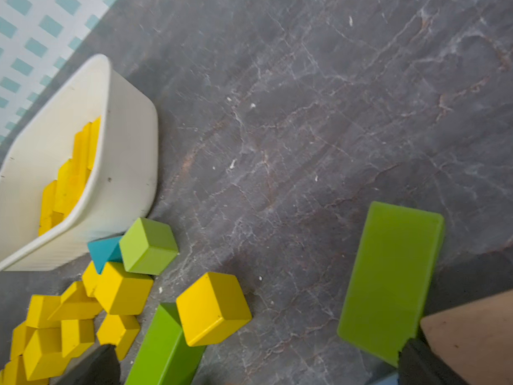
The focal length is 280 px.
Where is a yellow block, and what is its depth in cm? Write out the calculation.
Location: (212, 304)
Edges: (180, 320), (243, 295)
Size in the image = √((243 - 180)² + (320 - 295)²) = 68 px
True size ≈ 4.0 cm
Depth = focal length × true size / size in the image = 280 × 4.0 / 68 = 16.5 cm
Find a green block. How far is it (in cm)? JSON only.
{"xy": [402, 233], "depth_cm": 11.7}
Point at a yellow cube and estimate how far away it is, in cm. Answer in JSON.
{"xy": [120, 327], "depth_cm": 22.6}
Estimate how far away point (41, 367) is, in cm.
27.0
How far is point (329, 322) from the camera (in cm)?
15.2
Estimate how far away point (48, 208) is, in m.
0.36
